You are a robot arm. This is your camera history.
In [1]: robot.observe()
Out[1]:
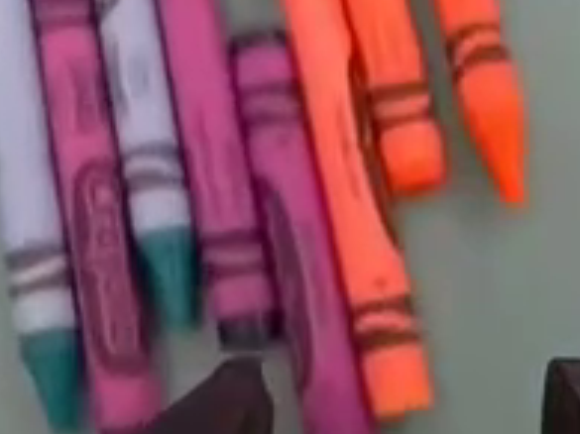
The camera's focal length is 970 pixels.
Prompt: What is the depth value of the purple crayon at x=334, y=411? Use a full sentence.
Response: The range from the camera to the purple crayon at x=334, y=411 is 0.120 meters.

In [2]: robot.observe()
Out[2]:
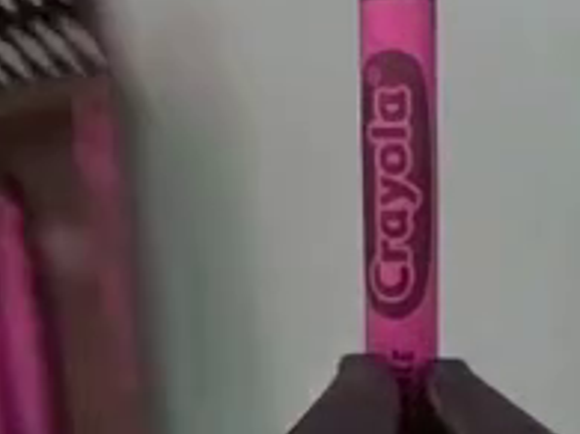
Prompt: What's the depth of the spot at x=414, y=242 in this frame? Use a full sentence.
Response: The depth of the spot at x=414, y=242 is 0.098 meters.

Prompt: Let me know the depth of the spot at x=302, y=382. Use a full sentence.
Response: The range from the camera to the spot at x=302, y=382 is 0.236 meters.

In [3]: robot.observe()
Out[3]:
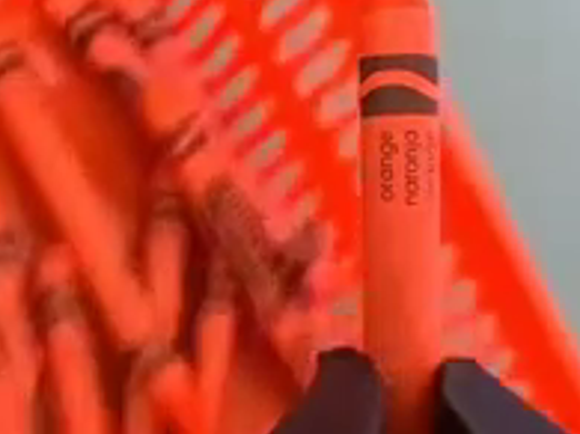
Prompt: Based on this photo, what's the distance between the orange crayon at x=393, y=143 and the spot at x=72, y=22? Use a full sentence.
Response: distance from the orange crayon at x=393, y=143 to the spot at x=72, y=22 is roughly 0.114 meters

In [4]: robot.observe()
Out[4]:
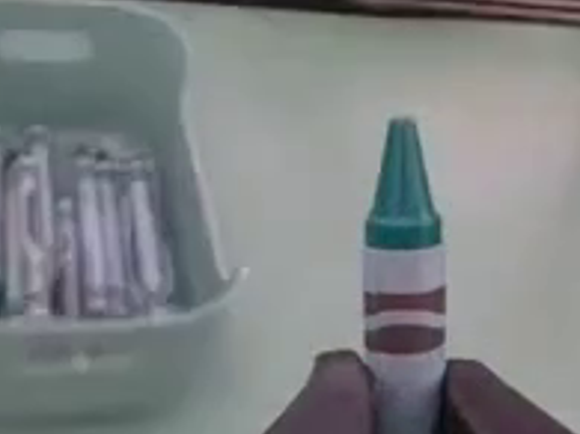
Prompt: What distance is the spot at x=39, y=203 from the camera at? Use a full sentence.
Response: Relative to the camera, the spot at x=39, y=203 sits at a depth of 0.365 meters.

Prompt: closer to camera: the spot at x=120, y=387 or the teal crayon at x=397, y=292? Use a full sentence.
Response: Depth-wise, of the spot at x=120, y=387 and the teal crayon at x=397, y=292, the nearer is the teal crayon at x=397, y=292.

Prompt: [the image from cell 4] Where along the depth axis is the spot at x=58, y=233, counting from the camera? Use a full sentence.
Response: From the lens, the spot at x=58, y=233 is about 0.354 meters away.

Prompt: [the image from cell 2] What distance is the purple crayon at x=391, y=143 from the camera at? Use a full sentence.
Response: The purple crayon at x=391, y=143 lies at roughly 0.097 meters from the camera.

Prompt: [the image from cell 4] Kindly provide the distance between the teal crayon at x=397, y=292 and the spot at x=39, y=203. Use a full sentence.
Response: Taking depth into account, the teal crayon at x=397, y=292 and the spot at x=39, y=203 are 0.290 meters apart.

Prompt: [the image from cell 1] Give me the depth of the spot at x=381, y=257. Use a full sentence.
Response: Seen from the camera, the spot at x=381, y=257 lies at a depth of 0.124 meters.

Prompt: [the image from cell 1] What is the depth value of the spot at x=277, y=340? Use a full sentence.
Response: The spot at x=277, y=340 is at a depth of 0.129 meters.

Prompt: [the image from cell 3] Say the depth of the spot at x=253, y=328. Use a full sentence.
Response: The z-distance from the camera to the spot at x=253, y=328 is 0.199 meters.

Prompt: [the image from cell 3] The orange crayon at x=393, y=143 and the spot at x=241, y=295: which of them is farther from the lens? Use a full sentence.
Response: Between the orange crayon at x=393, y=143 and the spot at x=241, y=295, the greater distance from the camera belongs to the spot at x=241, y=295.

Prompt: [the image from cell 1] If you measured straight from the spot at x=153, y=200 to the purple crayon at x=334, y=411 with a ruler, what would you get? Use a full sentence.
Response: Measured point to point, the spot at x=153, y=200 and the purple crayon at x=334, y=411 are 0.038 meters apart.

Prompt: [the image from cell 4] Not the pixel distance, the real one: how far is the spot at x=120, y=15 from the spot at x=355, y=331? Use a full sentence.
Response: The estimated distance from the spot at x=355, y=331 to the spot at x=120, y=15 is 0.153 meters.

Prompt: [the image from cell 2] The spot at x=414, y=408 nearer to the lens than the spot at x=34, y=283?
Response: yes

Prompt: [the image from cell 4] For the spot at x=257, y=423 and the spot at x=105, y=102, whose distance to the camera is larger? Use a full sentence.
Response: Of the two, the spot at x=257, y=423 and the spot at x=105, y=102, the farther is the spot at x=105, y=102.

